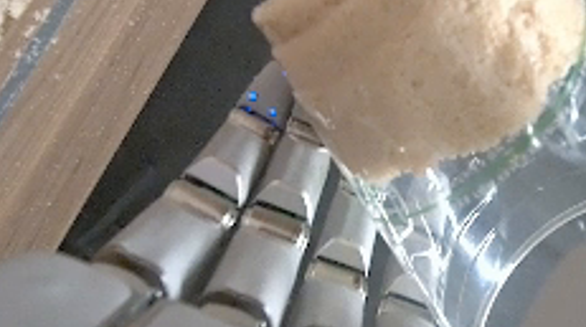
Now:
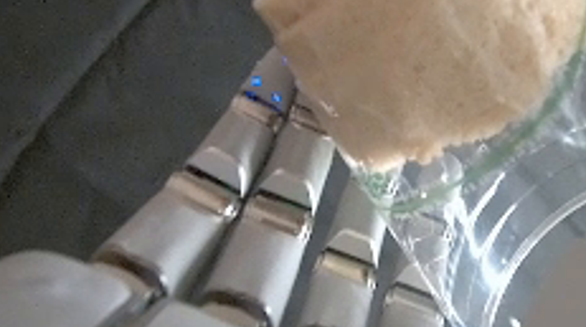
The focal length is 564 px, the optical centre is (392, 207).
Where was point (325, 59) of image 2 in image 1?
moved
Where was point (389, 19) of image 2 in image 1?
moved
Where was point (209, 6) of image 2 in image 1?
hidden
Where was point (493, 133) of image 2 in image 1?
moved
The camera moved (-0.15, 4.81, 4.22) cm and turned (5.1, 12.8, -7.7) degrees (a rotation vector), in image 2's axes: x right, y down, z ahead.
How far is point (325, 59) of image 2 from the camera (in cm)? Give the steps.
Same point in image 1: it moved, so can't triangulate
Depth by eye ≈ 10.5 cm
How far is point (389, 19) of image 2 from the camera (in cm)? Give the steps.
Same point in image 1: it moved, so can't triangulate
Depth by eye ≈ 9.6 cm
